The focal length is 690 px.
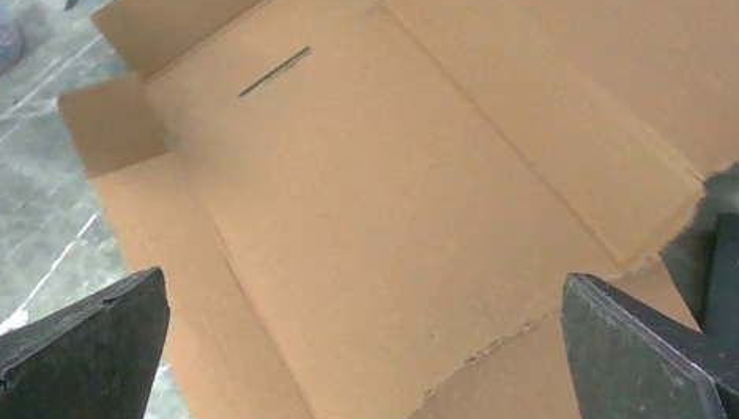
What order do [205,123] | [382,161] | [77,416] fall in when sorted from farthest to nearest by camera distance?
[205,123]
[382,161]
[77,416]

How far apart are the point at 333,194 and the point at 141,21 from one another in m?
0.203

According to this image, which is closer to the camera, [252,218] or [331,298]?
[331,298]

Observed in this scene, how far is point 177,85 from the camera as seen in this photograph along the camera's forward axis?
20.16 inches

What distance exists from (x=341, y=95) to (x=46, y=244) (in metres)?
0.232

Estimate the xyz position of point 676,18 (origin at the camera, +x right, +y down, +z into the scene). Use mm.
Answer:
(182, -114, 398)

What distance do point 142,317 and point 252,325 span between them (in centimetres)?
27.7

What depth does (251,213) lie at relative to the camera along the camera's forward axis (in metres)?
0.443

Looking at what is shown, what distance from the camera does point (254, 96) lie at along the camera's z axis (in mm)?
484

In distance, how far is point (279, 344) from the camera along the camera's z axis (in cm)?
39.9

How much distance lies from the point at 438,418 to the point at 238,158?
245 mm

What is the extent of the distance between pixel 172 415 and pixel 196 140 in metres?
0.187

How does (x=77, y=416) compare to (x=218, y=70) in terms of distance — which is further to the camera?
(x=218, y=70)

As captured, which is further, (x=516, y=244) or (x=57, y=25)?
(x=57, y=25)

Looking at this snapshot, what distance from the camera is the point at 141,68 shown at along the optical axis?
20.26 inches

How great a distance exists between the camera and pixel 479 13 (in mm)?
431

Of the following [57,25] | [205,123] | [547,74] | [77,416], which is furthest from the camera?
[57,25]

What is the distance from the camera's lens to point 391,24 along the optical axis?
47.4 cm

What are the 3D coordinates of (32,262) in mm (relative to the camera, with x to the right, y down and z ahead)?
(-235, 37, 483)

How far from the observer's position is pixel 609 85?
1.215 feet

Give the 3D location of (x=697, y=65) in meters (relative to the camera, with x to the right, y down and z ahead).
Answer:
(0.183, -0.081, 0.375)

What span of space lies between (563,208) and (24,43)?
0.477m

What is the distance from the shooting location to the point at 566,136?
39.1 cm
